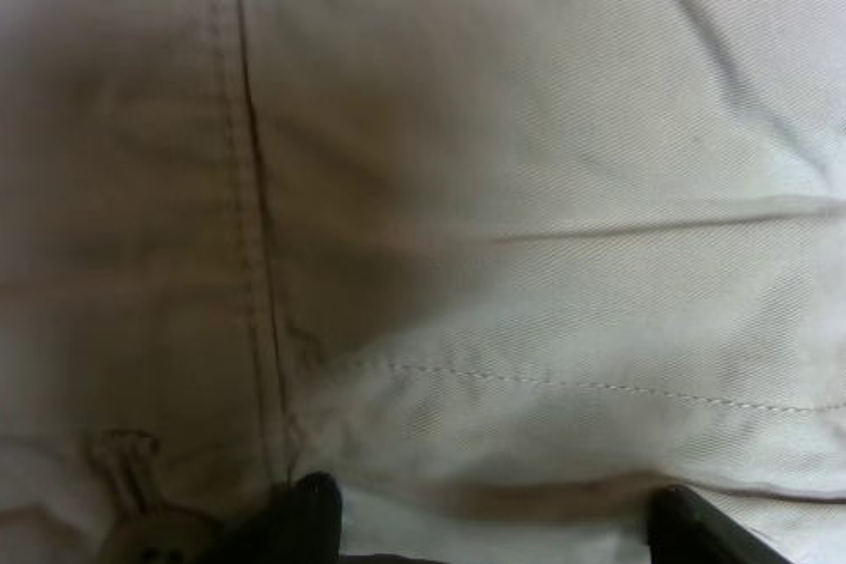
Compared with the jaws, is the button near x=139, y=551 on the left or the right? Left.
